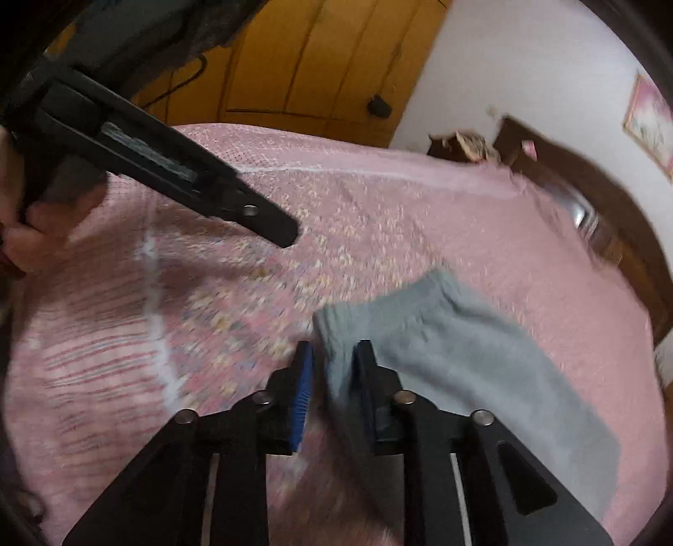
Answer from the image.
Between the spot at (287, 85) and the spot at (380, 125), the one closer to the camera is the spot at (287, 85).
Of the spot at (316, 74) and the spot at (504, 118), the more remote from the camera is the spot at (504, 118).
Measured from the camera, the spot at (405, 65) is 4.8 ft away.
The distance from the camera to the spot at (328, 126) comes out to 5.5 ft.
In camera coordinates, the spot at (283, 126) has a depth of 4.9 ft.
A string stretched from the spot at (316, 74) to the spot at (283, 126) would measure 1.4 ft.
